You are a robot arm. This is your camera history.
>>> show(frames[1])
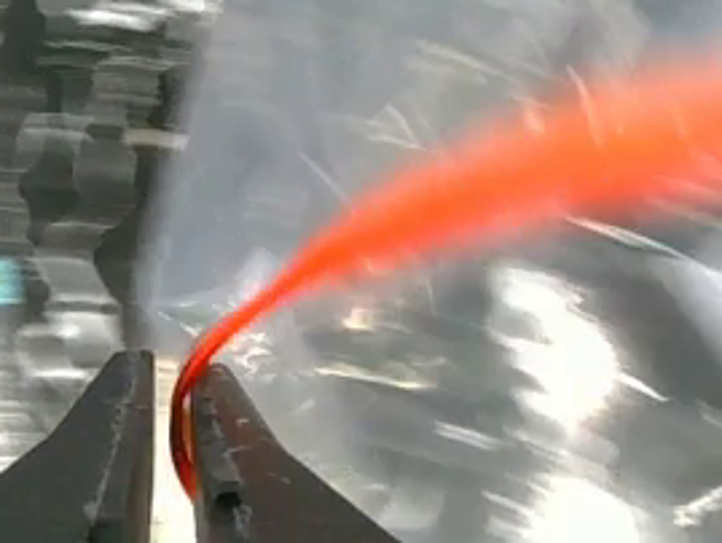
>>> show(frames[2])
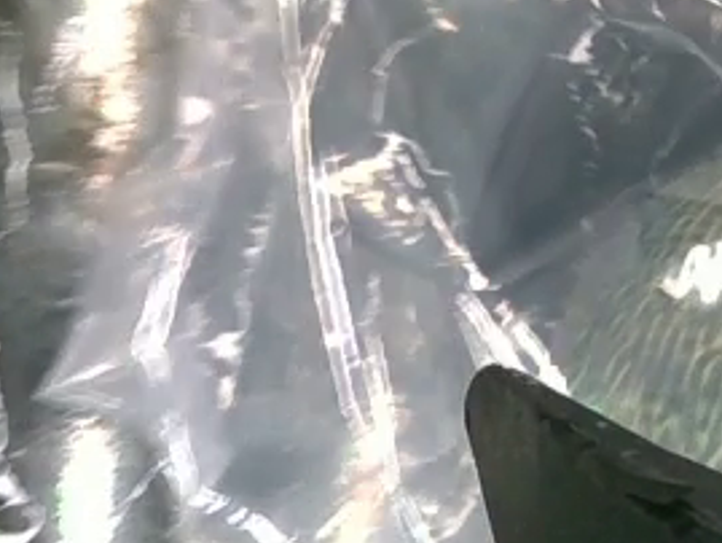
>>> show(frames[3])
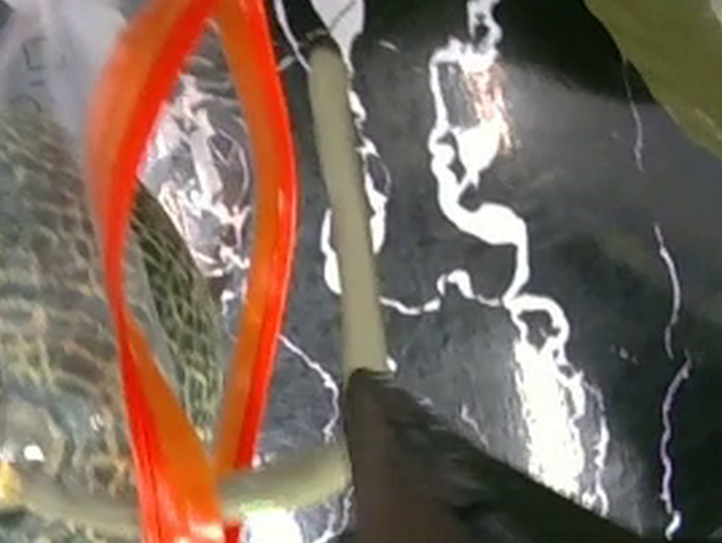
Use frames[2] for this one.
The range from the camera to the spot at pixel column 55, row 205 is 0.24m.
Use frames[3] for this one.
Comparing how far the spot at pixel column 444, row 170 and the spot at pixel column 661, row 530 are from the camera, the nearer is the spot at pixel column 444, row 170.
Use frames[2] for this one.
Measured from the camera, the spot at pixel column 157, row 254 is 0.26m away.
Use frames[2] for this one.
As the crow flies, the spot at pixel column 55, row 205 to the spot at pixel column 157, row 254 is 0.03m.
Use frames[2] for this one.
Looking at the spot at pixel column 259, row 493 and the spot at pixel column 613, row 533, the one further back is the spot at pixel column 259, row 493.
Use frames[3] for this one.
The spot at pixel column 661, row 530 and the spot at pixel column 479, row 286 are 0.15m apart.
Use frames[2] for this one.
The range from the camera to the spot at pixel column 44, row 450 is 0.28m.
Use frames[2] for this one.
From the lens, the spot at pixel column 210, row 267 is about 0.26m away.
